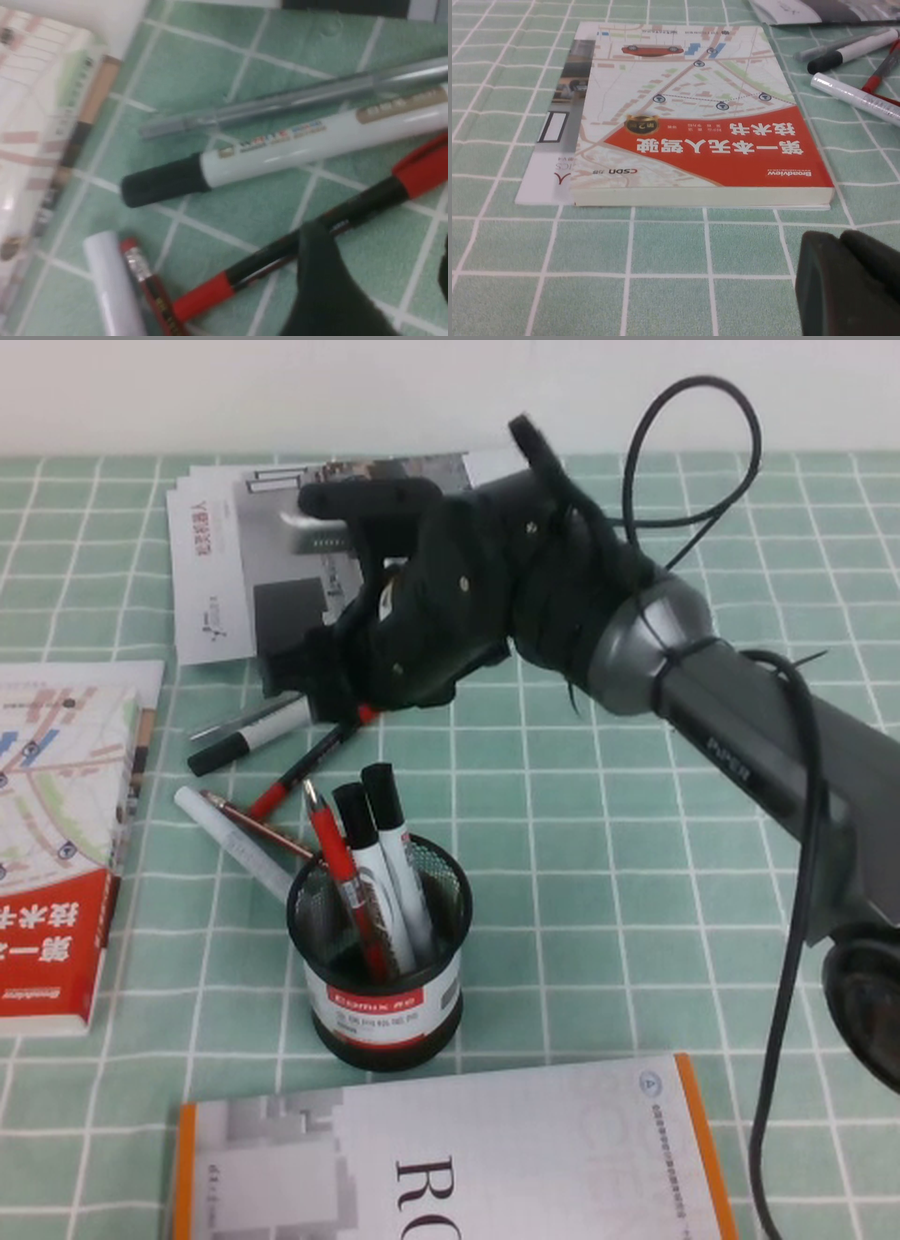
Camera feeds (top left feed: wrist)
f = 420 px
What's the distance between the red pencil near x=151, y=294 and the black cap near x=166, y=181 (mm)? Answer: around 48 mm
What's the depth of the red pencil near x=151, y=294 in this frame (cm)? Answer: around 17.7 cm
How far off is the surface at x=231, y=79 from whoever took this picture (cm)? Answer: around 19.3 cm
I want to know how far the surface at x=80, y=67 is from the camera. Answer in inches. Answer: around 7.8 in
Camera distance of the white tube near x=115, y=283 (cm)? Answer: around 17.7 cm
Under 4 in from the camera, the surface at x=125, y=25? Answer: no
